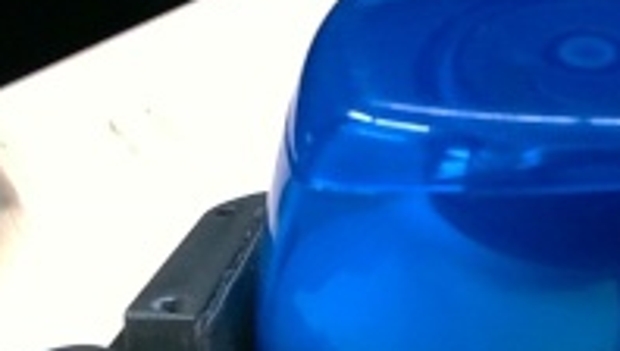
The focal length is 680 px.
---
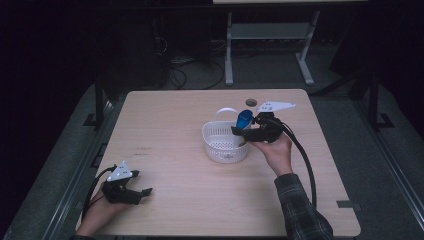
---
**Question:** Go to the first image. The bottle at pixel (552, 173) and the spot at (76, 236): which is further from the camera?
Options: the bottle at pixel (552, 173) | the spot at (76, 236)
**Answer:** the spot at (76, 236)

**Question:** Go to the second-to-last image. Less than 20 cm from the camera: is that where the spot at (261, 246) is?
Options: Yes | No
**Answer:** Yes

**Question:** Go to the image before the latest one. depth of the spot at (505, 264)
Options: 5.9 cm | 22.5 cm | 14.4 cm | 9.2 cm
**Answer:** 5.9 cm

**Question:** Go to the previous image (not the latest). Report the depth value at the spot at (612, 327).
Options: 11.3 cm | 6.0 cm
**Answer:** 6.0 cm

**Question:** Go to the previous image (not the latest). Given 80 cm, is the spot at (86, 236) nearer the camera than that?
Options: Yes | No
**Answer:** Yes

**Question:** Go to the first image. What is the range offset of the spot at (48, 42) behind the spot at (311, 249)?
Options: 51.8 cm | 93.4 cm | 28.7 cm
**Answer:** 93.4 cm

